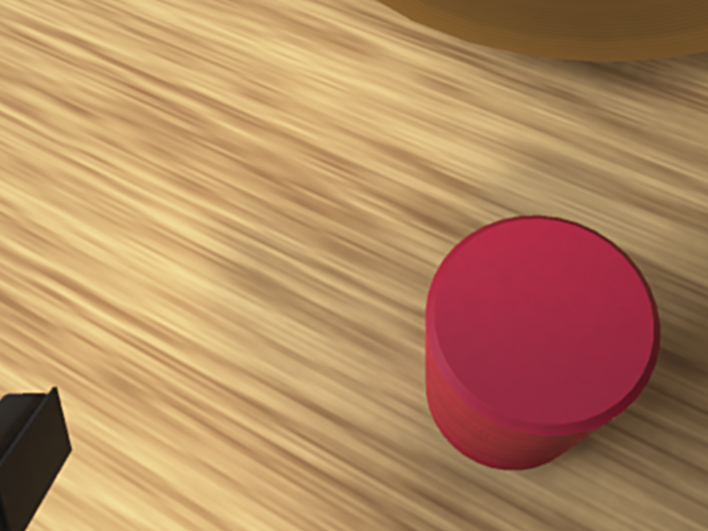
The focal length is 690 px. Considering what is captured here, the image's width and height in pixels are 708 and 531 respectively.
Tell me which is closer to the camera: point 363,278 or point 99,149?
point 363,278

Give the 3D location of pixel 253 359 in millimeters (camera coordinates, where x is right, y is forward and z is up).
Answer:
(-23, 160, -22)

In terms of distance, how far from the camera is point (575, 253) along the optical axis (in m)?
0.107

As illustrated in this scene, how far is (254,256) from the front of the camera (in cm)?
17.0

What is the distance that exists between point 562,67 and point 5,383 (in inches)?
6.34

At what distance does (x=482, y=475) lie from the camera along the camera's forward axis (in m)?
0.146

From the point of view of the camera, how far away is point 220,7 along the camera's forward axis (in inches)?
7.93

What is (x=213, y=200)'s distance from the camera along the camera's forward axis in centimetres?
17.7

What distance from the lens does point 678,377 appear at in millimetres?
149

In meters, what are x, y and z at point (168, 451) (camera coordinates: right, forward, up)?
(-0.041, 0.154, -0.041)

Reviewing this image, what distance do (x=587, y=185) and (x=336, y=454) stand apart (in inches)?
3.47

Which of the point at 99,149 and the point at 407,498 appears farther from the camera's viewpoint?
the point at 99,149

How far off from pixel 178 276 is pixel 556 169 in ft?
0.320

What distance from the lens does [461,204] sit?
17.0 centimetres

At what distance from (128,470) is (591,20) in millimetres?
154

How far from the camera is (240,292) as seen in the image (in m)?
0.167
